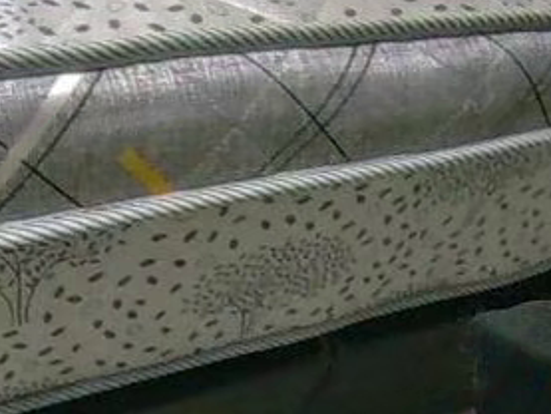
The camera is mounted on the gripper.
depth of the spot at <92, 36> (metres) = 0.364
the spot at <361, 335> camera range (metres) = 0.576
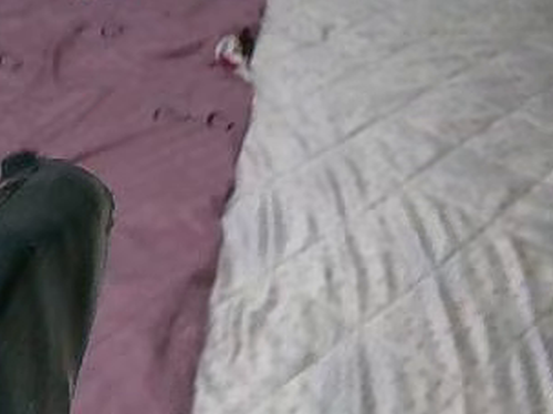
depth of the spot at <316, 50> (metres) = 0.979
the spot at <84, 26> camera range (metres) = 0.964
